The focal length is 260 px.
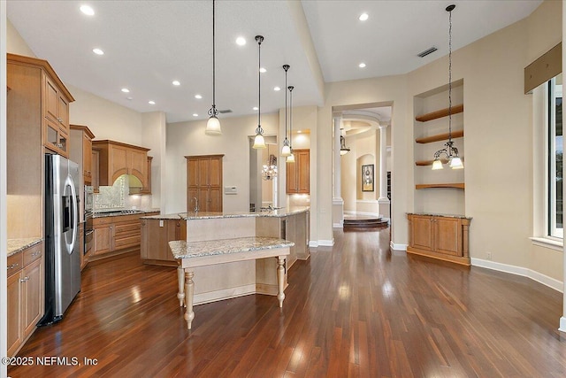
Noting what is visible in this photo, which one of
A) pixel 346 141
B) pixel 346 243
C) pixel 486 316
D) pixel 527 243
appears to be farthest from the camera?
pixel 346 141

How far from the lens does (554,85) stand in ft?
12.9

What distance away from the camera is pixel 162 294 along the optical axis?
137 inches

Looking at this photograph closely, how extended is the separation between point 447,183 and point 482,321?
3406 millimetres

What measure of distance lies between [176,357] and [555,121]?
5896 millimetres

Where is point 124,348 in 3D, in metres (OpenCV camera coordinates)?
(-1.39, 1.40, 2.24)

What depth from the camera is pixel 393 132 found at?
20.2 feet

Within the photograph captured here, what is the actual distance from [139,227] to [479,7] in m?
7.74

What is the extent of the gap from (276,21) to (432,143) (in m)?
4.44

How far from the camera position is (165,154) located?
26.0 feet

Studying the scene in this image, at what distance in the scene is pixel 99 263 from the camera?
500 centimetres

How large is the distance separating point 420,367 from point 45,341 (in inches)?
129

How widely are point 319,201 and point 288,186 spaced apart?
132 cm

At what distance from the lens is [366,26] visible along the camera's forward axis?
427 centimetres

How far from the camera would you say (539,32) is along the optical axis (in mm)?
3900

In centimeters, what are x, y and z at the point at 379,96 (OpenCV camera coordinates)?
(234, -223, 618)

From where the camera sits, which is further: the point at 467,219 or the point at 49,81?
the point at 467,219

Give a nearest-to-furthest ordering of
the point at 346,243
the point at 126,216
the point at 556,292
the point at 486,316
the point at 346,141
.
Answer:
the point at 486,316 → the point at 556,292 → the point at 126,216 → the point at 346,243 → the point at 346,141

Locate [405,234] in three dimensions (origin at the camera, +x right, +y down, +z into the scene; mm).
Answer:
(2861, 1053, 5965)

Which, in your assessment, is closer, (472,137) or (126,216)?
(472,137)

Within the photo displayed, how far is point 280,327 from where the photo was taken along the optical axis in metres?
2.58

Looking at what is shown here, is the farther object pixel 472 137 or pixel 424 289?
pixel 472 137

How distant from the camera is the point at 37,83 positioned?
262 centimetres
